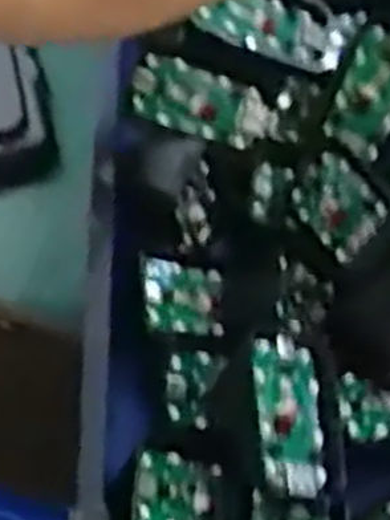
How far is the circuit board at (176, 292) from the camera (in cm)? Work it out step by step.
Edge pixels: (142, 297), (221, 297)
Physical span ~ 3.6 cm
Apparent span = 221 - 142 = 79 px
Focal length ~ 940 px
Depth = focal length * physical span / apparent span = 940 * 3.6 / 79 = 42.8 cm
